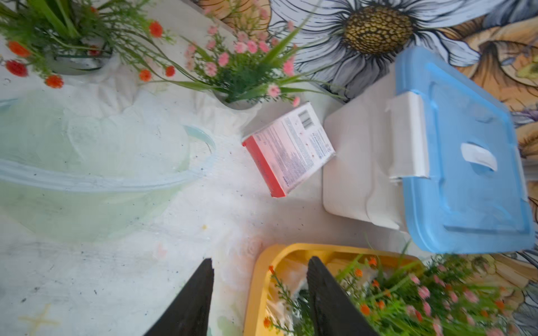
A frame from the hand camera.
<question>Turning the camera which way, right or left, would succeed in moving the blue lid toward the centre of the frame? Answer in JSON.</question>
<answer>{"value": "right"}</answer>
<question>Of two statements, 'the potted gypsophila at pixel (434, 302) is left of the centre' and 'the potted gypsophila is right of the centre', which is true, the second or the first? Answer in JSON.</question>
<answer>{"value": "the second"}</answer>
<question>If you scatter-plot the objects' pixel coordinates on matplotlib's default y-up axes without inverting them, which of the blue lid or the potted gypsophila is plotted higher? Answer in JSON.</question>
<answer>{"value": "the potted gypsophila"}</answer>
